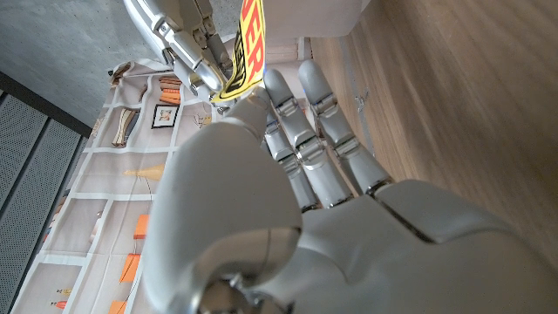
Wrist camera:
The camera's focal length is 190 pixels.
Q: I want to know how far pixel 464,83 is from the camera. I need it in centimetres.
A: about 13.4 cm
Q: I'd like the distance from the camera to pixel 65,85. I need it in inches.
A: about 42.7 in
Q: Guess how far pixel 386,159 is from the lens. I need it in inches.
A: about 9.7 in
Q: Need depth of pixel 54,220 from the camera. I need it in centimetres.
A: about 58.8 cm
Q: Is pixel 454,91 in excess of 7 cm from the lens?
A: yes
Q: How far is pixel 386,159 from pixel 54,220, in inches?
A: about 35.2 in
